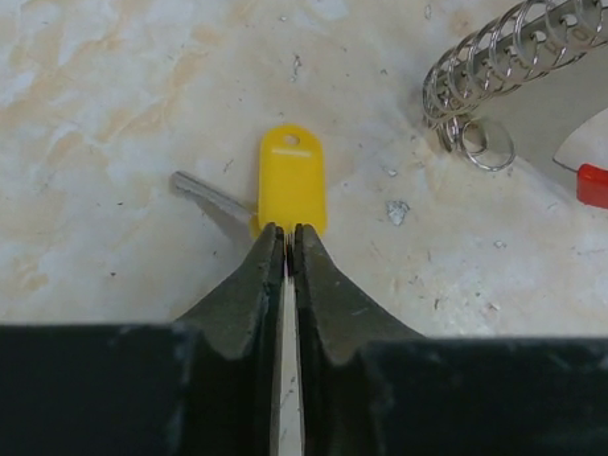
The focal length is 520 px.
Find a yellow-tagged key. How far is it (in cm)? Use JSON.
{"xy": [294, 196], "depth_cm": 17.0}
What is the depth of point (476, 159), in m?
0.193
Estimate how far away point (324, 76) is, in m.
0.194
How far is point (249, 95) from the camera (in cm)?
18.8
